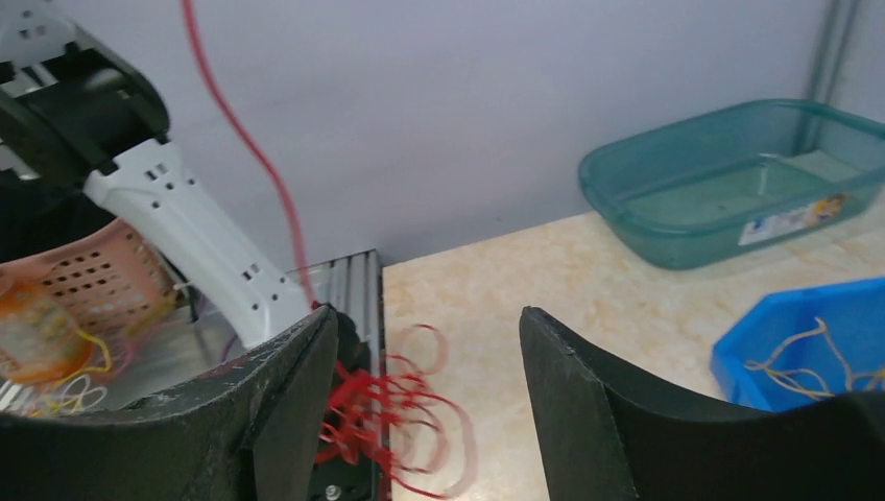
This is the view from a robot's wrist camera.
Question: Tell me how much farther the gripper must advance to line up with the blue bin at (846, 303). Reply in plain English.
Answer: The axial distance from the jaws to the blue bin at (846, 303) is 119 mm.

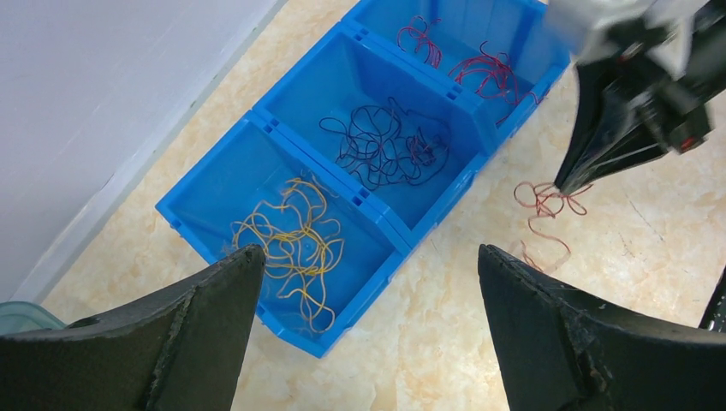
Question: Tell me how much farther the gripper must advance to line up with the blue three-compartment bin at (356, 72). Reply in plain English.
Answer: The axial distance from the jaws to the blue three-compartment bin at (356, 72) is 375 mm.

